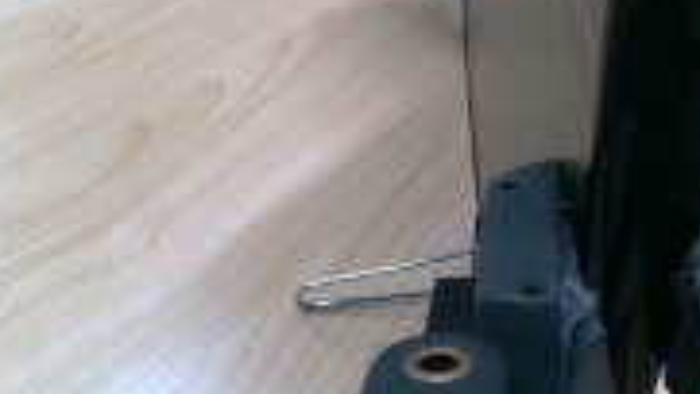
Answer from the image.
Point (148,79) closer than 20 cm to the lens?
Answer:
No
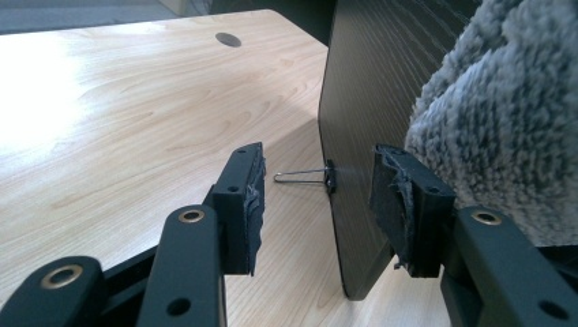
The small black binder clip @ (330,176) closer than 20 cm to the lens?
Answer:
No
